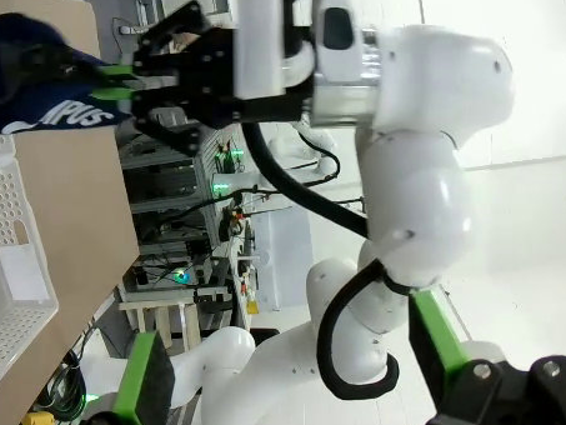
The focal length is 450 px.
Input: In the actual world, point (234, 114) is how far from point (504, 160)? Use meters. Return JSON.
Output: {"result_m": 4.636}
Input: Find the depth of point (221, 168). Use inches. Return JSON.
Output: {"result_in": 118.6}
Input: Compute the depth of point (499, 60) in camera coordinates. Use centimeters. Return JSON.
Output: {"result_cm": 31.8}
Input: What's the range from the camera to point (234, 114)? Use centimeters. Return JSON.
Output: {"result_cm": 34.3}
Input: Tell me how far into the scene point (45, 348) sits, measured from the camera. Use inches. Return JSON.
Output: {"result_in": 24.1}
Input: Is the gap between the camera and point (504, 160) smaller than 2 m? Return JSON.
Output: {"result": false}
